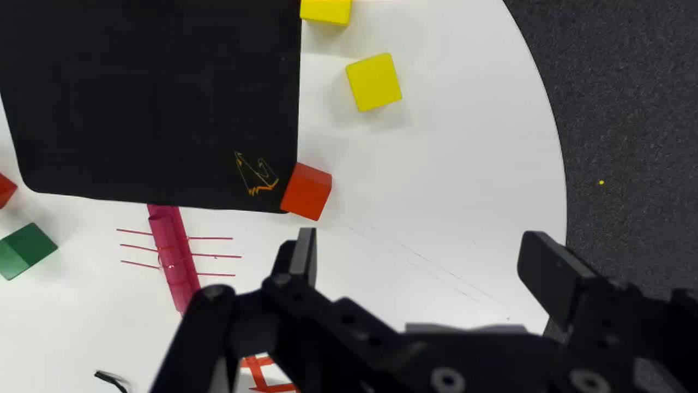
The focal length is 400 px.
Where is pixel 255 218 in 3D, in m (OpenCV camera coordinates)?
(-0.129, 0.028, 0.542)

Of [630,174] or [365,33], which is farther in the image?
[630,174]

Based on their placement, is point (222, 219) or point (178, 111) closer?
point (178, 111)

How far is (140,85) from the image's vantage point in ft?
1.55

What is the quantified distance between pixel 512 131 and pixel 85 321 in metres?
0.68

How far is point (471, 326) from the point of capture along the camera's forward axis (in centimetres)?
60.3

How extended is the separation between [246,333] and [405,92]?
0.41 m

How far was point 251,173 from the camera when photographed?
512mm

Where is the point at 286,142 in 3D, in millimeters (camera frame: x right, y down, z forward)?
(-80, -69, 495)

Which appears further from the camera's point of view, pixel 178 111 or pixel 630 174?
pixel 630 174

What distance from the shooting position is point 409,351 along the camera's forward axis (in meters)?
0.08

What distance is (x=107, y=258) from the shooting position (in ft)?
1.88

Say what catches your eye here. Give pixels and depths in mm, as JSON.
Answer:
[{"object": "black mat", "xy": [152, 109], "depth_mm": 482}, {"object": "desk", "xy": [447, 164], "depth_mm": 504}]

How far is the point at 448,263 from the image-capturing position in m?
0.56

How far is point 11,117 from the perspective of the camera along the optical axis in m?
0.49

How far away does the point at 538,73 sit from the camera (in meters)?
0.46

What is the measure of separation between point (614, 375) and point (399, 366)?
0.04 meters

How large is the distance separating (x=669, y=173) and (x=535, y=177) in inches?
41.20
